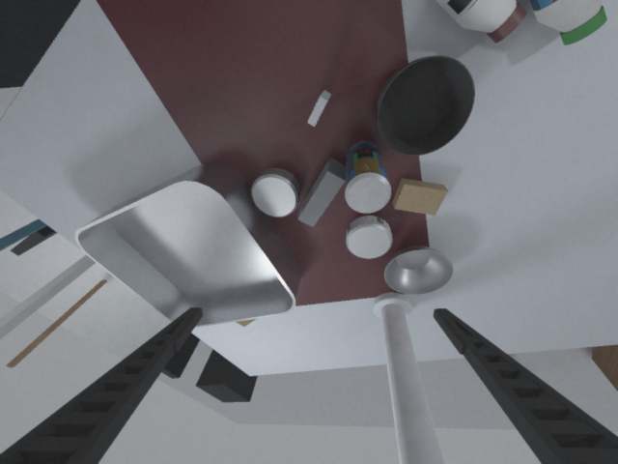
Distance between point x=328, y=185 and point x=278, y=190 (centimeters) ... 9 centimetres
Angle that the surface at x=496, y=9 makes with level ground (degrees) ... 27 degrees
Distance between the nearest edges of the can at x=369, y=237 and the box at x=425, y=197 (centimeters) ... 4 centimetres
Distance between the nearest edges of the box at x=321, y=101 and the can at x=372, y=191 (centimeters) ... 7 centimetres
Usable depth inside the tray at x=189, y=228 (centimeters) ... 8 centimetres
